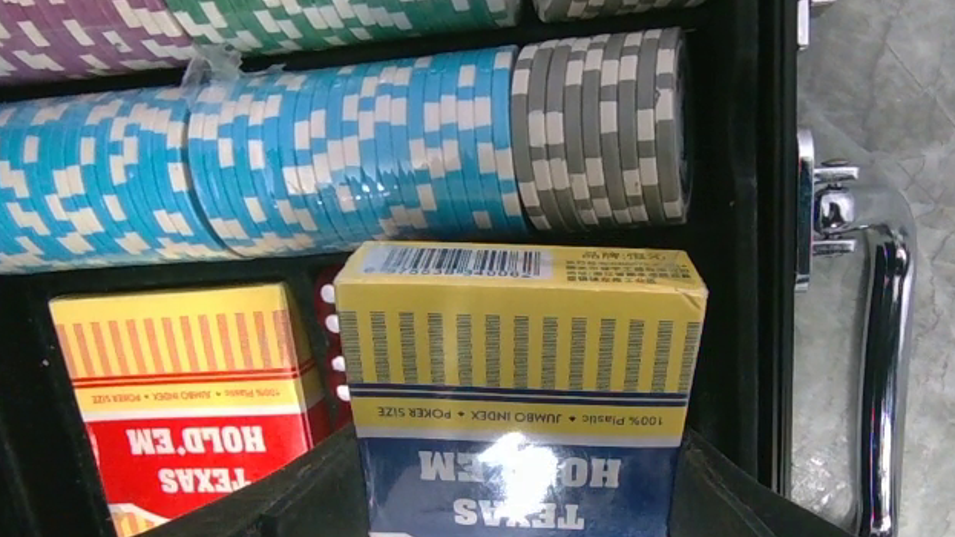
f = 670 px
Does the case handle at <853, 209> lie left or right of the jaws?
right
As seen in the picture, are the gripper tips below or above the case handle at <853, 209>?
below
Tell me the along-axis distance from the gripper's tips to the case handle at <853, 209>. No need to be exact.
0.03 meters
